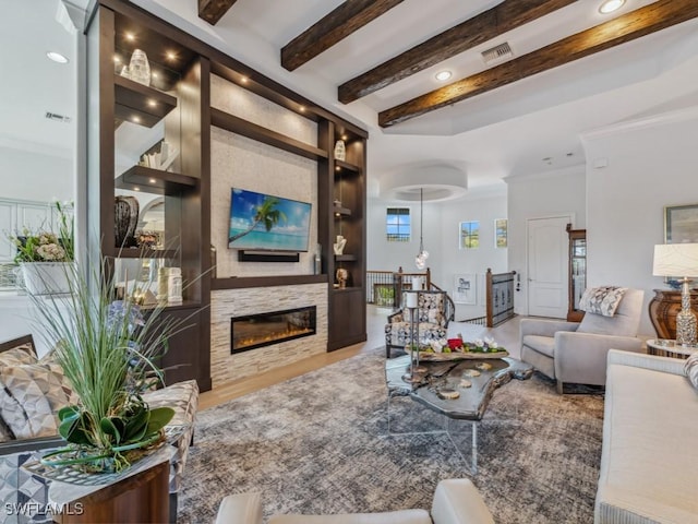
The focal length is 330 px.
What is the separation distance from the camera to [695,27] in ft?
10.4

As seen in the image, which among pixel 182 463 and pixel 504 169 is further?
pixel 504 169

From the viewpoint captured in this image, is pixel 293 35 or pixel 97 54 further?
pixel 293 35

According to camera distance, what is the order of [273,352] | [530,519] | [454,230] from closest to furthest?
[530,519], [273,352], [454,230]

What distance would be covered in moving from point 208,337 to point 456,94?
417 centimetres

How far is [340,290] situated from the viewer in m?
4.86

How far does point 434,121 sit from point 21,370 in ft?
17.8

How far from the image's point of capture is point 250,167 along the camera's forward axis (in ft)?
12.8

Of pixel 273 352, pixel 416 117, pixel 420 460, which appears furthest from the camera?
pixel 416 117

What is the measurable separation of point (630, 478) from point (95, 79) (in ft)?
13.4

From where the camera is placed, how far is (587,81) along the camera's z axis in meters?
4.00

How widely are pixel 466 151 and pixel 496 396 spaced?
442 cm

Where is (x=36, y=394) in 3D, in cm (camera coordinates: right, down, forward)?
(-129, 55, 135)

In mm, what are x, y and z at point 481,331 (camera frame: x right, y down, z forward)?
(2412, 1261, 5969)

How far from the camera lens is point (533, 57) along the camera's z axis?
11.9 feet

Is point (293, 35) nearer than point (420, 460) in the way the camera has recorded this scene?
No

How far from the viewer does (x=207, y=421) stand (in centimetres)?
253

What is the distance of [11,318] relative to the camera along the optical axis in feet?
9.41

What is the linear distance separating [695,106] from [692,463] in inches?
198

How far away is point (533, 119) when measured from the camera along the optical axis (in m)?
4.57

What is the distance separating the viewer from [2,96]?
13.4 ft

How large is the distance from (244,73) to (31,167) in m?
4.35

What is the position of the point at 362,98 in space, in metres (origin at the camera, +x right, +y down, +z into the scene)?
(0.20, -2.34, 4.70)
